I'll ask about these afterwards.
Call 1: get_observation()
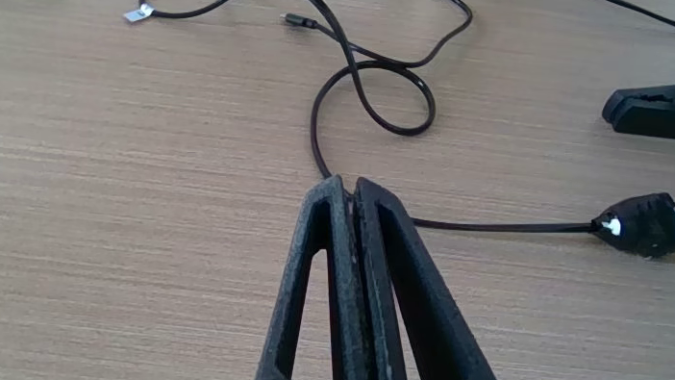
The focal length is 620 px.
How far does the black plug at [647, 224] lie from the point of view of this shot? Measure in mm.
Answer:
309 mm.
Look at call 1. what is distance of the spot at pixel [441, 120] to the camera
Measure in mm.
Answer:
370 mm.
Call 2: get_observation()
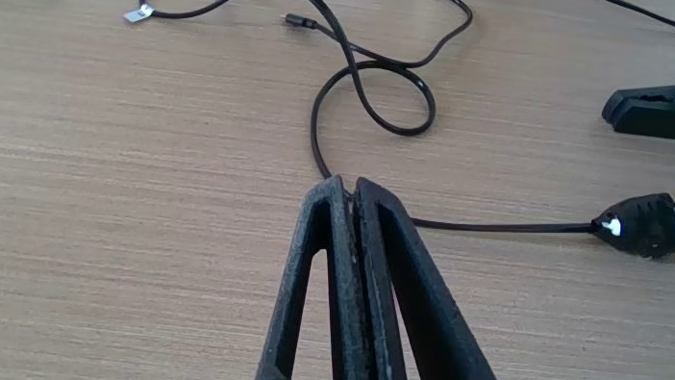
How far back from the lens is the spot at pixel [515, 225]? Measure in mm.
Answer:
321 mm.
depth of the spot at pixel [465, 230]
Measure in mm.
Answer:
316 mm.
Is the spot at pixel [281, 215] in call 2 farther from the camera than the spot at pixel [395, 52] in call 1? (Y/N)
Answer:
N.
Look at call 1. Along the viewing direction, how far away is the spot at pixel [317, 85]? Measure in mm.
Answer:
375 mm.
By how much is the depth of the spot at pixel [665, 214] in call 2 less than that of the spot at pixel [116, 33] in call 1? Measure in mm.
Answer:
75 mm.
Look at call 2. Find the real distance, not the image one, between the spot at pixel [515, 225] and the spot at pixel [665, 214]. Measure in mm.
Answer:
70 mm.
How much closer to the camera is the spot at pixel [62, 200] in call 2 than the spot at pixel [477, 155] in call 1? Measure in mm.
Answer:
62 mm.
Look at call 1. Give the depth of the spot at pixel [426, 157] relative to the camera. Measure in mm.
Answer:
347 mm.
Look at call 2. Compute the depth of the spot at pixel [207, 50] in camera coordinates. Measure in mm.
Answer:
385 mm.
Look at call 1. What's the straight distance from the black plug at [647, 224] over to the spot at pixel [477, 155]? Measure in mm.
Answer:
92 mm.
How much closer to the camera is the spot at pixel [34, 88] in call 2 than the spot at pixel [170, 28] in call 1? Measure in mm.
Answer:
53 mm.
